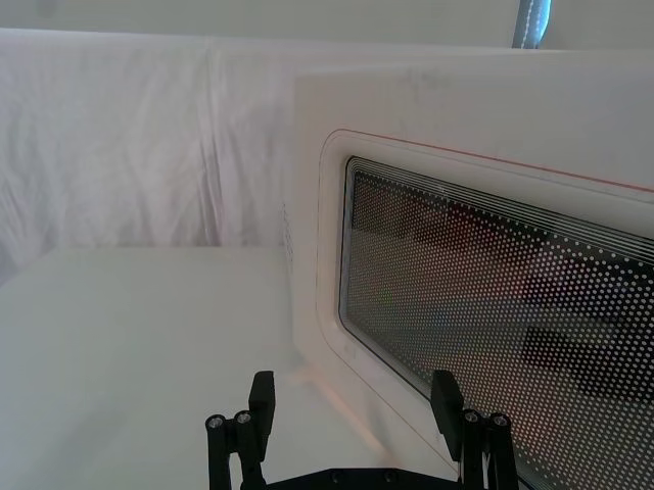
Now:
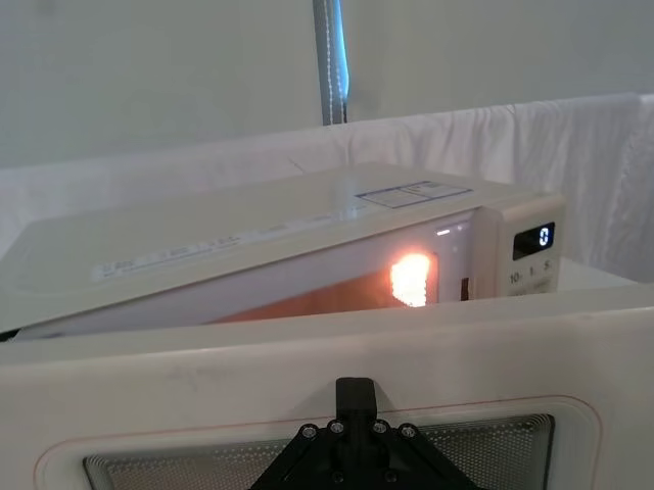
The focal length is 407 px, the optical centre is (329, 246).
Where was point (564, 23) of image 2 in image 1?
out of view
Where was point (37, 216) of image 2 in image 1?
[278, 78]
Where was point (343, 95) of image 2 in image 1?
[539, 35]
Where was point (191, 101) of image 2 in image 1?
[395, 22]
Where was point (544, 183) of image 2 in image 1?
out of view
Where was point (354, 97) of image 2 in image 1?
[548, 38]
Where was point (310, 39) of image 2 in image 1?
out of view
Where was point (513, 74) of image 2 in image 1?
out of view
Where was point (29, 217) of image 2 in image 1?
[272, 78]
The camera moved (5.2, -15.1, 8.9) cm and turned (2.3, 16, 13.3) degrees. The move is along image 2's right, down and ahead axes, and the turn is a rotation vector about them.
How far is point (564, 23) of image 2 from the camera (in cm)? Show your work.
Same point in image 1: out of view, so can't triangulate
Depth by eye ≈ 98.8 cm
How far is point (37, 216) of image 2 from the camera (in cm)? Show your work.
Same point in image 1: (278, 78)
Lens distortion: small
Corrected for the turn = (278, 78) rotated by (-2.3, -16, -13.3) degrees = (118, 113)
Disparity in y = 113 - 216 = -103 px
Pixels from centre = 113 - 246 = -133 px
Depth = (focal length × move down - pixels from centre × move ahead) / disparity = (407 × (-15.1) - (-133) × 8.9) / (-103) = (-6145.7 - (-1183.7)) / (-103) = -4962 / (-103) = 48.2 cm
